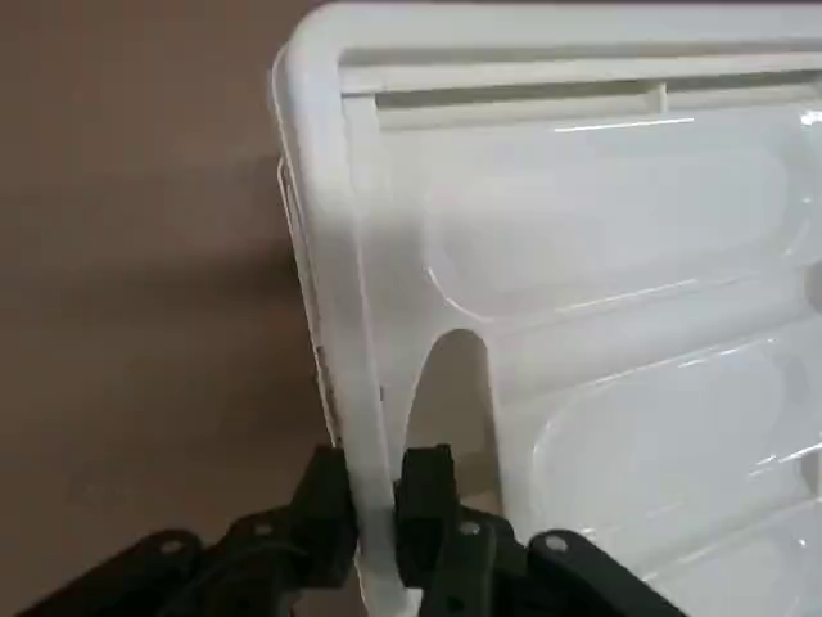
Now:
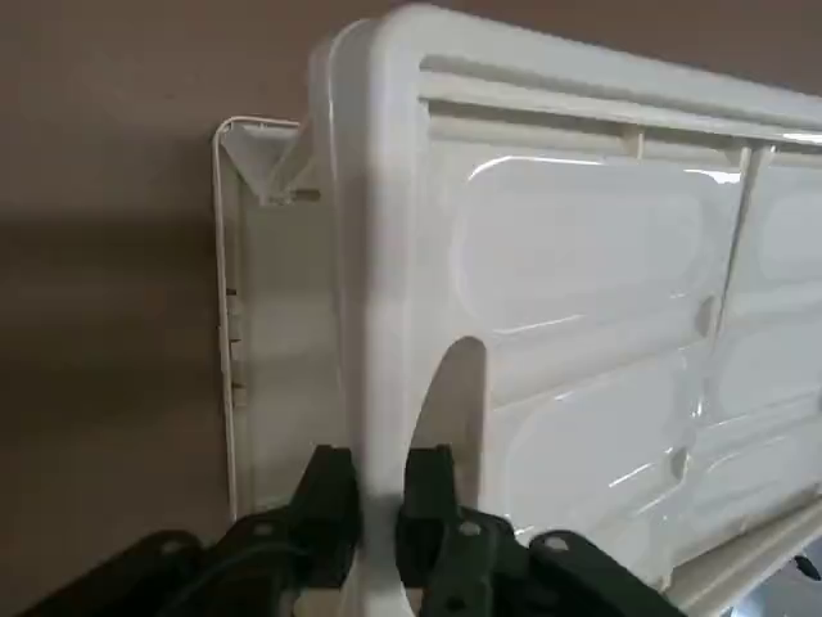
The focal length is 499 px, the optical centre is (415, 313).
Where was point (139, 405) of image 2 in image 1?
[250, 469]
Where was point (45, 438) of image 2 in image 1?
[168, 506]
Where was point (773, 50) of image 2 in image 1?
out of view
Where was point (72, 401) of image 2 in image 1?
[186, 468]
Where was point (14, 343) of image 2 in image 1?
[128, 415]
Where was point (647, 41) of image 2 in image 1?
out of view
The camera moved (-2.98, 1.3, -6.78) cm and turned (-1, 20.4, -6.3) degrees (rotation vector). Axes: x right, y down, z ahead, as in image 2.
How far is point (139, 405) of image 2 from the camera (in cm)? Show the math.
In image 1: (250, 469)
Lens distortion: small
Without the rotation = (250, 469) rotated by (1, -20.4, 6.3) degrees = (-4, 459)
Shift in x = -4 - 139 = -143 px
Pixels from centre = -4 - 415 = -419 px
Depth = (focal length × move right - pixels from centre × move ahead) / shift = (499 × (-2.98) - (-419) × (-6.78)) / (-143) = (-1487.02 - 2840.82) / (-143) = -4327.84 / (-143) = 30.3 cm
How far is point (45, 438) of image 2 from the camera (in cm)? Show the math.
In image 1: (168, 506)
Lens distortion: small
Without the rotation = (168, 506) rotated by (1, -20.4, 6.3) degrees = (-141, 507)
Shift in x = -141 - 45 = -186 px
Pixels from centre = -141 - 415 = -556 px
Depth = (focal length × move right - pixels from centre × move ahead) / shift = (499 × (-2.98) - (-556) × (-6.78)) / (-186) = (-1487.02 - 3769.68) / (-186) = -5256.7 / (-186) = 28.3 cm
